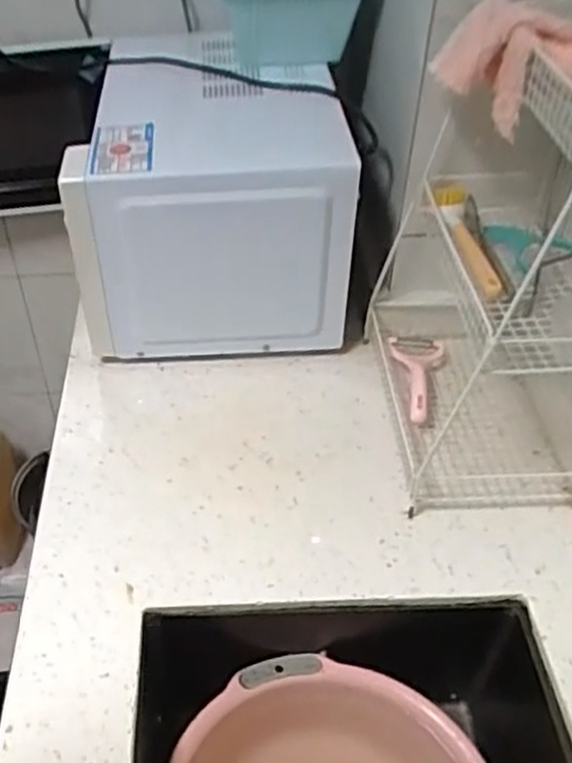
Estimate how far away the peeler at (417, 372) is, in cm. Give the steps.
Opposite edges: (418, 340), (418, 426)
Physical size ≈ 10.4 cm
Size in the image = 426 − 340 = 86 px
Focal length ≈ 740 px
Depth = focal length × physical size / size in the image = 740 × 10.4 / 86 = 89.5 cm
